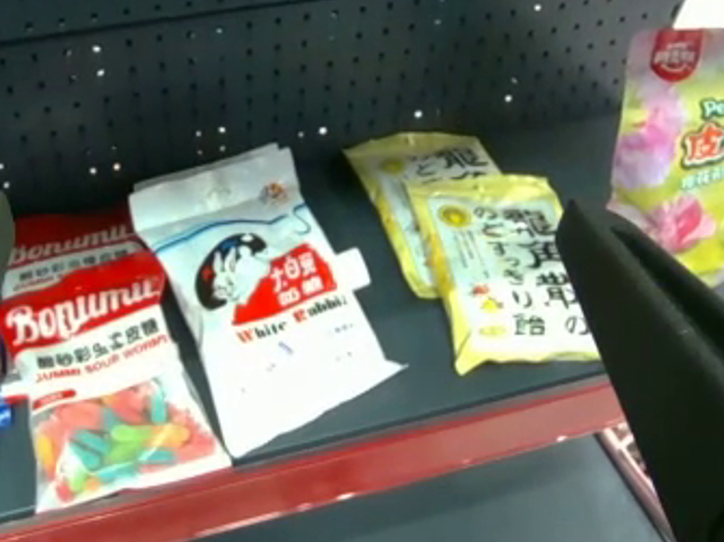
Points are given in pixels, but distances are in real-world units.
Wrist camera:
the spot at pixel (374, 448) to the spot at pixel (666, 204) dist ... 11.3 inches
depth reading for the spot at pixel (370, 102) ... 26.3 inches
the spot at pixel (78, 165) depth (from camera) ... 23.1 inches
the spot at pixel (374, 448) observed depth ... 19.9 inches
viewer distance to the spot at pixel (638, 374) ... 4.4 inches
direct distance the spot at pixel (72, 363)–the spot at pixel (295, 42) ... 12.6 inches
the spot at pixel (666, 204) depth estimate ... 22.6 inches
